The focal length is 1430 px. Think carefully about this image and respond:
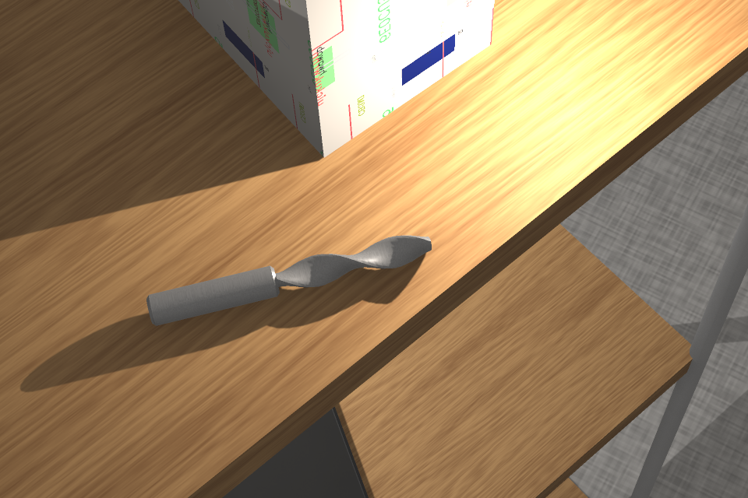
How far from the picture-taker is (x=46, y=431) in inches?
15.31

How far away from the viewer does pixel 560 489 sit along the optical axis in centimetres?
102.8

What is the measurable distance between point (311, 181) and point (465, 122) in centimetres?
5.1

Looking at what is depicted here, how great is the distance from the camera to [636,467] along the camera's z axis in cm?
105.2

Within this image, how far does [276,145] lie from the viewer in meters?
0.431

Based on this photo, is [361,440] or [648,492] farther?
[648,492]

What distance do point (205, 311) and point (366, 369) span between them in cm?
4.9

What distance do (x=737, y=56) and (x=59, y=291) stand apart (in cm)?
21.7

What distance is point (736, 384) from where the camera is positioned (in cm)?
108.1

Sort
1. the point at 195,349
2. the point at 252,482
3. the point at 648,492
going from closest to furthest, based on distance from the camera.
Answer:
1. the point at 195,349
2. the point at 252,482
3. the point at 648,492

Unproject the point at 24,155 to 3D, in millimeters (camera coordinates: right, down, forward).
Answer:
(-106, -28, 432)

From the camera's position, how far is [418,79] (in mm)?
430

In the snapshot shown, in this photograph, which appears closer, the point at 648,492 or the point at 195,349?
the point at 195,349

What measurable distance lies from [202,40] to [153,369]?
0.371 feet

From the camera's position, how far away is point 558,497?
3.362 feet

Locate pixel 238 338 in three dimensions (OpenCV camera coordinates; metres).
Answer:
(-0.038, 0.025, 0.400)

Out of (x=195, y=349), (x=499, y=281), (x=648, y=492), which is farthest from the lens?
(x=648, y=492)

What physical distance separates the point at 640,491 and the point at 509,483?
238 millimetres

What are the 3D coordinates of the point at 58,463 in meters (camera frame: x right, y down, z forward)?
(-0.085, 0.058, 0.384)

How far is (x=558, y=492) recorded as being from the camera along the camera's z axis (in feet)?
3.368

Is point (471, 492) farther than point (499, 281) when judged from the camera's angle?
No

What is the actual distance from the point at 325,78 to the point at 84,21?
0.103m

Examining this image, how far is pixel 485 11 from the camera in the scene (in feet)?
1.401
